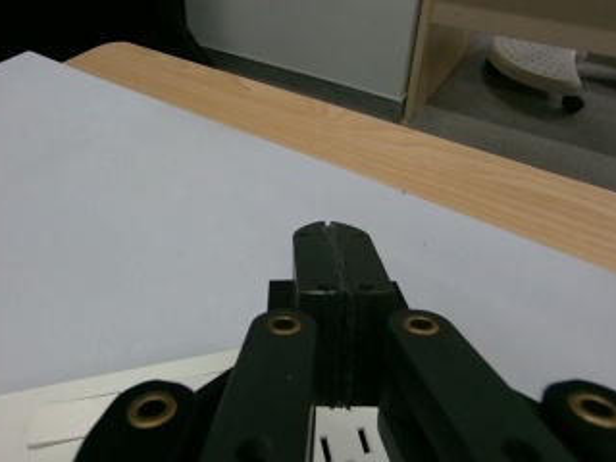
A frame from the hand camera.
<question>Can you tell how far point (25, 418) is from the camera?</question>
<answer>14.0 cm or so.</answer>
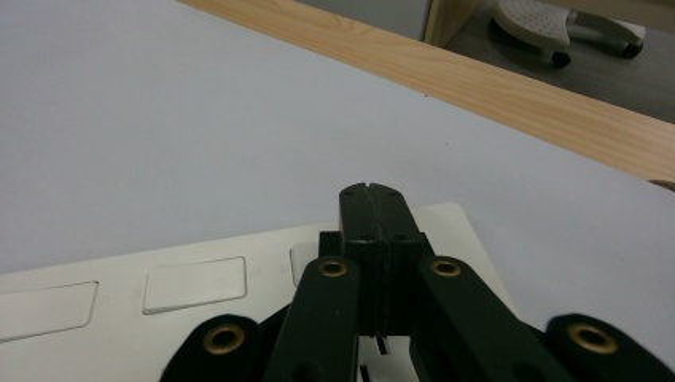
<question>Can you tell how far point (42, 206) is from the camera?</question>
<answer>15.1 cm or so.</answer>
